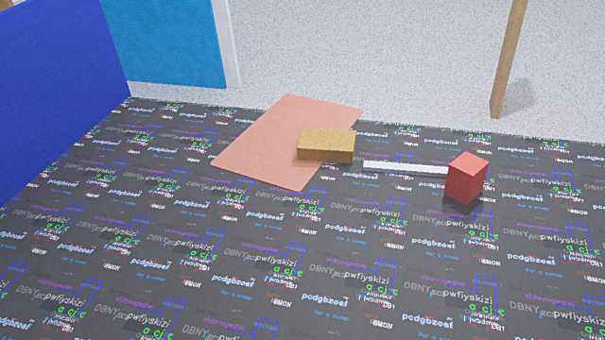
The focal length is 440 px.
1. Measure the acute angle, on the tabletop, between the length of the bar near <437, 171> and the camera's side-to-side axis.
12°
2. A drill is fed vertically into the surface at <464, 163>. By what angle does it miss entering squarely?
0°
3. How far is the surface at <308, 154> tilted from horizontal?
90°
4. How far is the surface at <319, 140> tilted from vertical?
90°
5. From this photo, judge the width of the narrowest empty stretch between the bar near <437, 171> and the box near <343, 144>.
2.7 centimetres
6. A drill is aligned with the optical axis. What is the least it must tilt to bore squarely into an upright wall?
38°
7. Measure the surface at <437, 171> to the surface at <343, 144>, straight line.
23.1 centimetres
